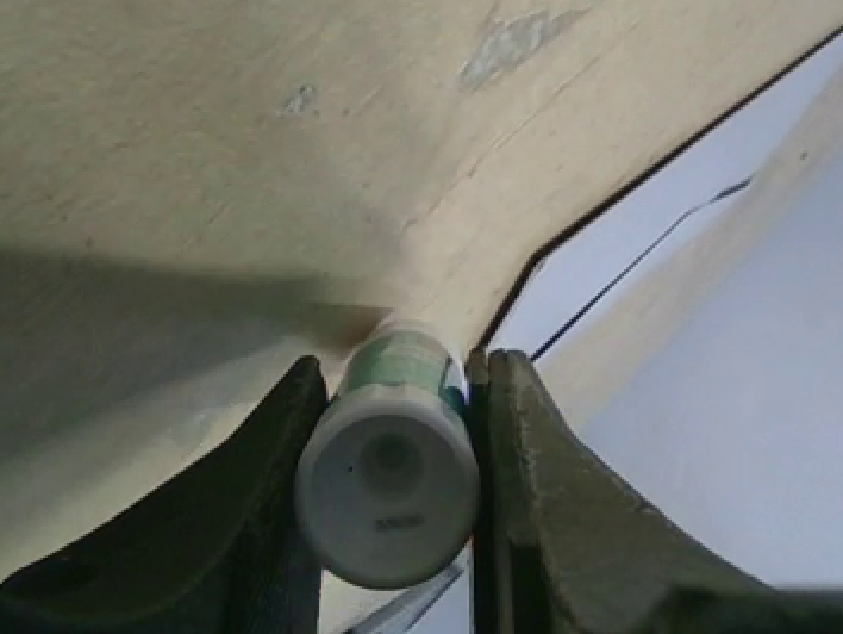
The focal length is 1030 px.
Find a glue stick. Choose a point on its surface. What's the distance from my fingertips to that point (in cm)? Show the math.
Where the fingertips would meet: at (417, 363), depth ≈ 14.8 cm
Glue stick: at (391, 465), depth ≈ 10.9 cm
Forward = object depth − fingertip depth = 10.9 − 14.8 = -3.9 cm
Right of the fingertips ≈ -0.1 cm
Down from the fingertips ≈ 0.5 cm
Straight-line distance = √(forward² + right² + down²) = √((-3.9)² + (-0.1)² + 0.5²) = 3.9 cm
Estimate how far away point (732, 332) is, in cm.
90.2
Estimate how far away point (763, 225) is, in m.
0.792
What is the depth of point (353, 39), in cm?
10.6
